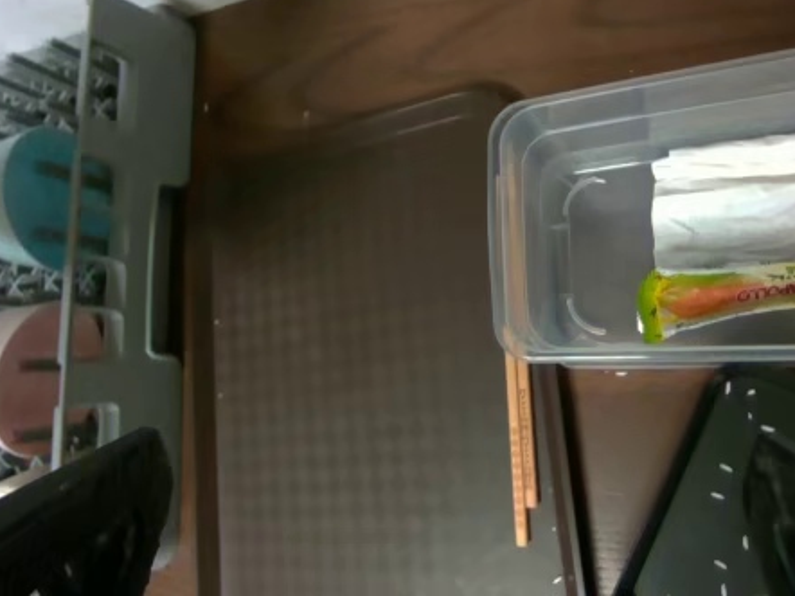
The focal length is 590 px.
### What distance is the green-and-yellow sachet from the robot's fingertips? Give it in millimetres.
274 mm

